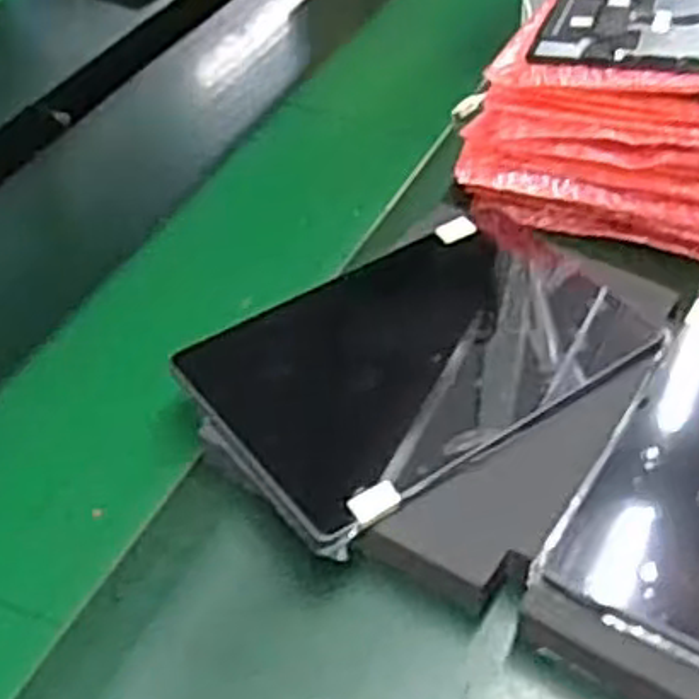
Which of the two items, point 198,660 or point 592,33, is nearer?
point 198,660

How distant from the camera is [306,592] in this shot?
56.4cm

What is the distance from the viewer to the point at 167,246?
0.767 meters

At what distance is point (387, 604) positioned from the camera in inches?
22.05

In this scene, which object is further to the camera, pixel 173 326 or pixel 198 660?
pixel 173 326

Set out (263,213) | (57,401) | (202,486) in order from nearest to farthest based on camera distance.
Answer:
(202,486) < (57,401) < (263,213)

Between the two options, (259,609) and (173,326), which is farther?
(173,326)

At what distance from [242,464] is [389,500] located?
0.083 m

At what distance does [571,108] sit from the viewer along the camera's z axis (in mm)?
717

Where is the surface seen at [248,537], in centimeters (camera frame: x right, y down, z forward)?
(-5.3, 10.0, 58.4)

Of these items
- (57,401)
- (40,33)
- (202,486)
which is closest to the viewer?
(202,486)

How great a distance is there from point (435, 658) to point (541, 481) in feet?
0.357

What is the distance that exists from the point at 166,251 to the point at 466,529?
318 millimetres

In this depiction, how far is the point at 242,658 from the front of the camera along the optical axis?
0.544 meters

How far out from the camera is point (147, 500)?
2.091ft

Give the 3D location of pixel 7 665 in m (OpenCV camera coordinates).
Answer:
(-0.172, 0.160, 0.569)

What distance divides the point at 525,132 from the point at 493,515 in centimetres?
29.3

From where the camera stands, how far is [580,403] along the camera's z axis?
0.612 meters

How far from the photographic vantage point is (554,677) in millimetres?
539

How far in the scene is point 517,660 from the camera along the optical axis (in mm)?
542

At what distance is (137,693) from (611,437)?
279mm

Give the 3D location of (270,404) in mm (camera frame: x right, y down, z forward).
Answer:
(-44, 31, 620)

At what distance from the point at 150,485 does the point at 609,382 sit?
0.275m
